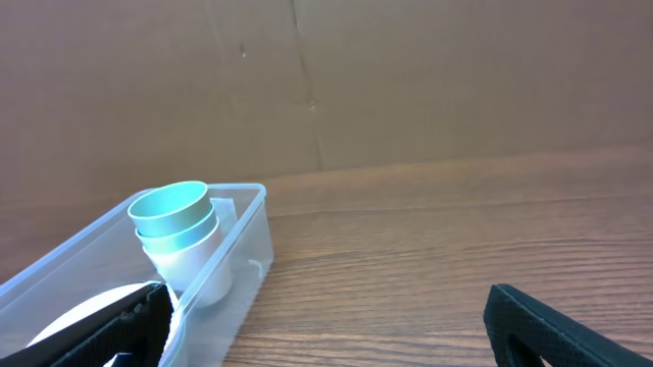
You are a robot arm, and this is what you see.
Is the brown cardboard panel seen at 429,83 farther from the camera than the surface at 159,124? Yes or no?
no
